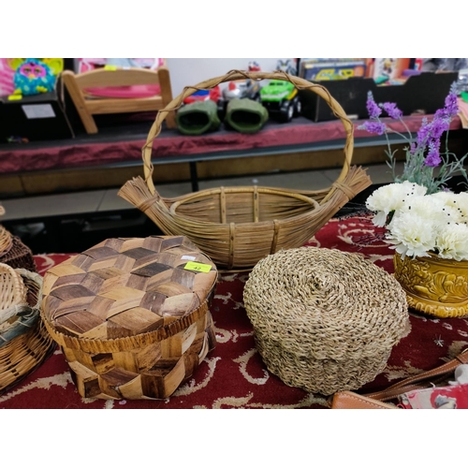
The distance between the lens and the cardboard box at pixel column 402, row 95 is 133 centimeters.
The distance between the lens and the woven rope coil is 68 centimeters.
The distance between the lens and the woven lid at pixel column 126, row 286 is 70 centimeters.
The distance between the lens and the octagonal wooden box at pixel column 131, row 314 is 66 centimeters.
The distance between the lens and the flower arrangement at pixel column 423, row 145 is 84 centimeters.
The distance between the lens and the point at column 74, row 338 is 65 centimeters.
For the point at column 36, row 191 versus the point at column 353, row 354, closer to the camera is the point at column 353, row 354.
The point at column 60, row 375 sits 78 centimeters from the camera.
